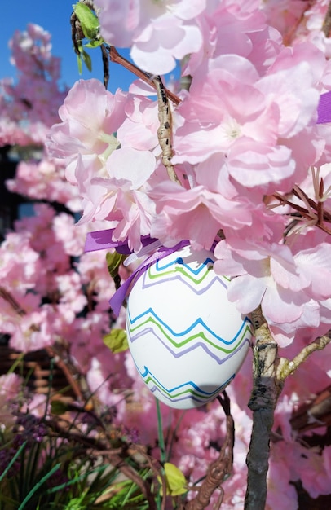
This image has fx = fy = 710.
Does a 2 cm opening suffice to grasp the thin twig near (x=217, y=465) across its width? Yes
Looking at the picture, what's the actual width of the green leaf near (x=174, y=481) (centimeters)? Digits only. 1.3
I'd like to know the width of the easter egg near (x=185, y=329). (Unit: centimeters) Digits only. 4.8
